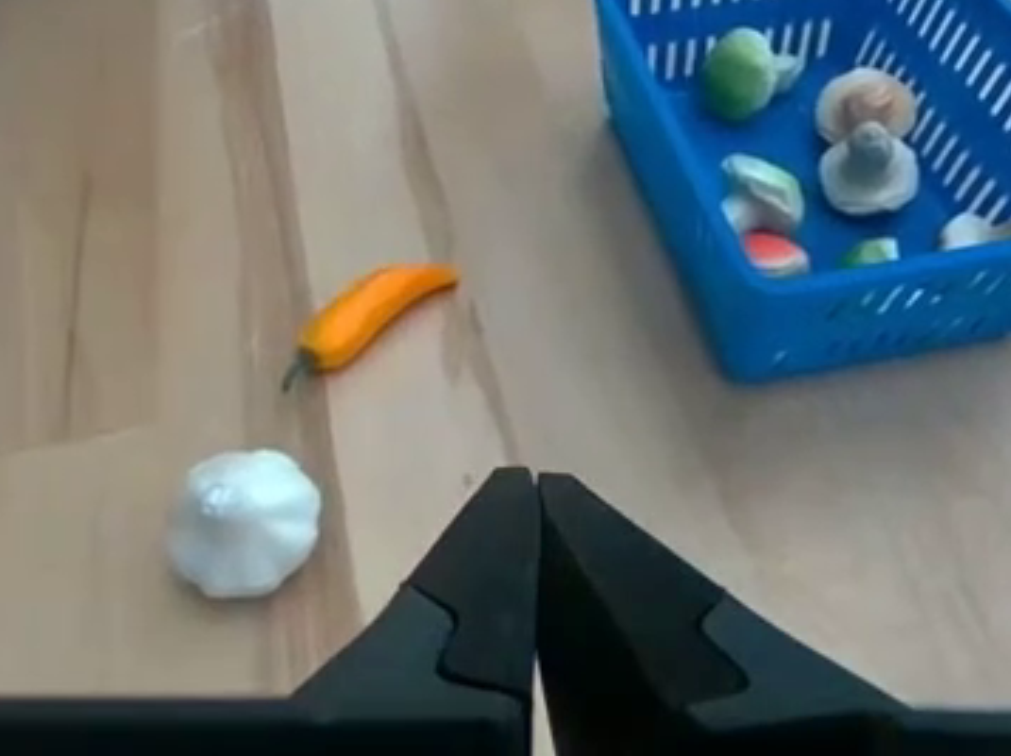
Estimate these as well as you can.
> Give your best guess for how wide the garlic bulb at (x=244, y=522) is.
0.033 meters
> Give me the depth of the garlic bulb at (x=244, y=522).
0.208 meters
